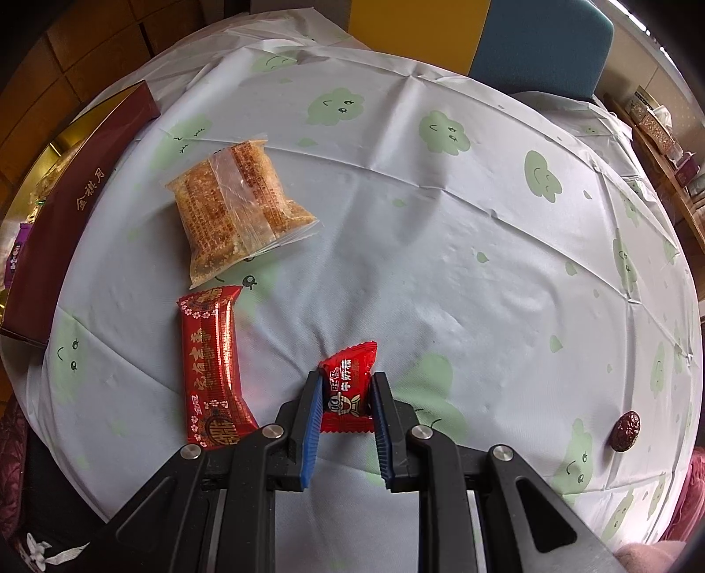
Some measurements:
Q: Where in the image do you see the tablecloth, and how far from the camera (in cm)?
A: (440, 247), 15 centimeters
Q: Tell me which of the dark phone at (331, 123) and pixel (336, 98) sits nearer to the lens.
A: I don't see the dark phone anywhere in the frame.
